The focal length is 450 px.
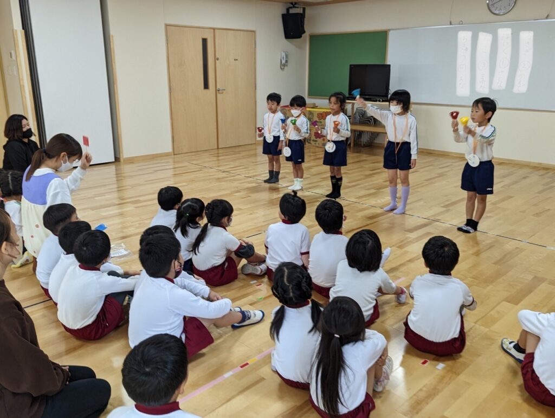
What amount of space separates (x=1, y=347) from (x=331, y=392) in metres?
1.09

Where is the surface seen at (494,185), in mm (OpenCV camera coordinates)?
(2762, -297, 5758)

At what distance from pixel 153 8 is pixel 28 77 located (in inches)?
84.8

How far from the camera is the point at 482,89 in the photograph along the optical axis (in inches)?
279

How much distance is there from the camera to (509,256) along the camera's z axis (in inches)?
139

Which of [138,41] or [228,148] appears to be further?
[228,148]

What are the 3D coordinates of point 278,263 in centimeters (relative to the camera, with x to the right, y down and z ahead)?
(1, 36, 294)

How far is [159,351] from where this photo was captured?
130cm

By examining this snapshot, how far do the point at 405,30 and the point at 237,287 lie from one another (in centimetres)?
644

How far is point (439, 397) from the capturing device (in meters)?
1.97

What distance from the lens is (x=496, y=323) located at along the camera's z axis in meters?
2.56

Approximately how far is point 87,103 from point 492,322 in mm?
6082

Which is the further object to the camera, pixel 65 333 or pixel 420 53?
pixel 420 53

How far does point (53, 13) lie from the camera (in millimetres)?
5992

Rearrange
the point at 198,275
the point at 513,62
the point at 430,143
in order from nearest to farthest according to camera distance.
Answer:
the point at 198,275 < the point at 513,62 < the point at 430,143

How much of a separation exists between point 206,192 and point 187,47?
3393mm

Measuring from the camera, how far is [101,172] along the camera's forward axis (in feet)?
21.1

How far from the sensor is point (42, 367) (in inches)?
57.6

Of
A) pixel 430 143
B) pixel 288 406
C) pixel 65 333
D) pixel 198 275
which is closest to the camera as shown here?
pixel 288 406

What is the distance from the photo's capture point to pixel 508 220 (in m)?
4.38

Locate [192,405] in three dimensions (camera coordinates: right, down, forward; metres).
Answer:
(-0.36, 0.84, 1.92)

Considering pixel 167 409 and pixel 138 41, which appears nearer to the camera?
pixel 167 409

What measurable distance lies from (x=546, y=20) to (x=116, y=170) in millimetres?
6445
